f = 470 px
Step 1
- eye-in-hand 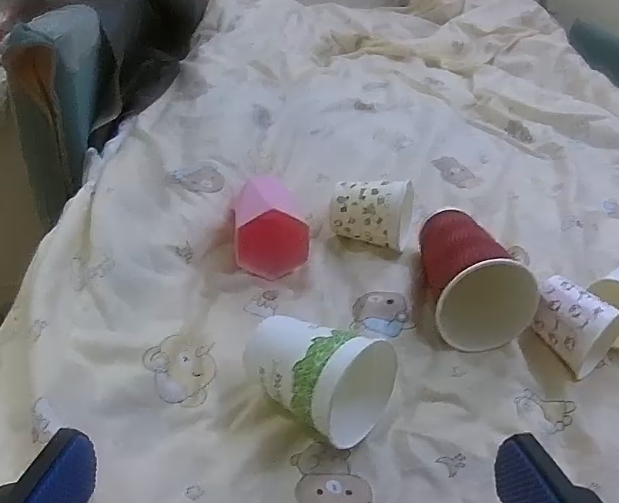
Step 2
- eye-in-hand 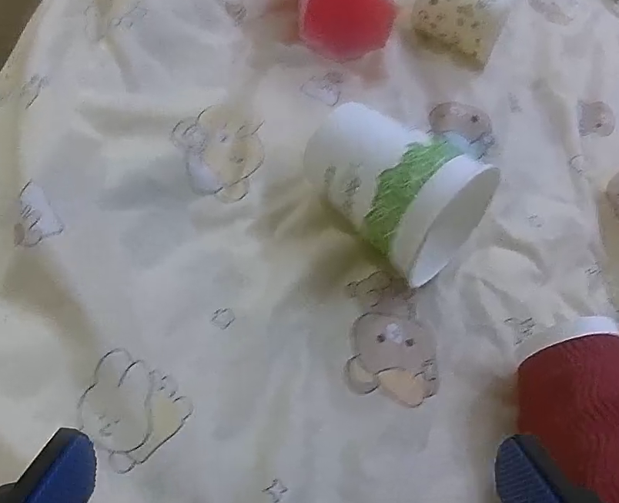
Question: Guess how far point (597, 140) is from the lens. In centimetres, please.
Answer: 34.8 centimeters

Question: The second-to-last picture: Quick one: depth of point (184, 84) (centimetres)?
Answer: 70.8 centimeters

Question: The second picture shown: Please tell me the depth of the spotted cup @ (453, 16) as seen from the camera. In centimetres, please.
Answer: 32.1 centimeters

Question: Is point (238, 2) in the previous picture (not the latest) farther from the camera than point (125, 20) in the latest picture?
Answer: yes

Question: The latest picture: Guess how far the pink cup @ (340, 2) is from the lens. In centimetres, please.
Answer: 28.1 centimeters

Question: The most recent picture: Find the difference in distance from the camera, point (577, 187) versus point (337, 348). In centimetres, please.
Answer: 10.1 centimeters

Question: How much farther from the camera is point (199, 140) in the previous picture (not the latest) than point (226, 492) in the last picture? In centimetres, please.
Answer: 36.0 centimeters

